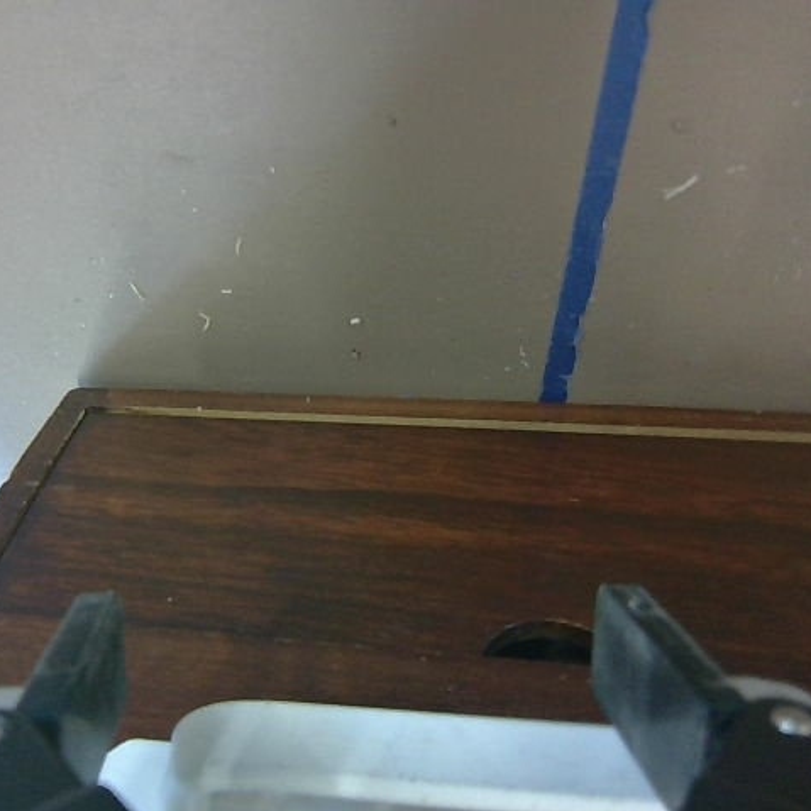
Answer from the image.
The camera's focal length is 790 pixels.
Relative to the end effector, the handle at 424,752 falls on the right.
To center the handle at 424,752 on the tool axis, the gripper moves 15 mm right and 39 mm down.
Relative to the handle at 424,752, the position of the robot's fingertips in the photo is higher.
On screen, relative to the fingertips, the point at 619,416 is higher.
